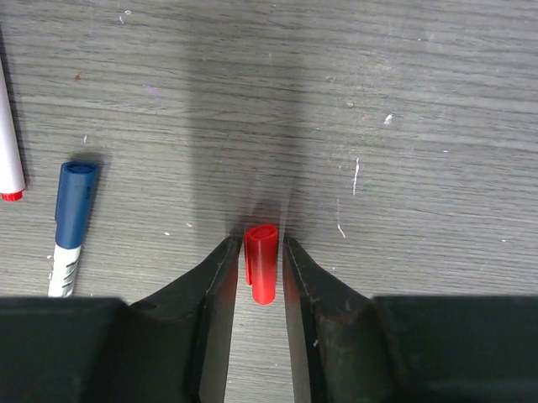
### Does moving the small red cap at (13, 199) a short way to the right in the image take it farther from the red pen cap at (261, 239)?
no

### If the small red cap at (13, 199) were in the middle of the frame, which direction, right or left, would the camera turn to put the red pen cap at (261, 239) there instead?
right

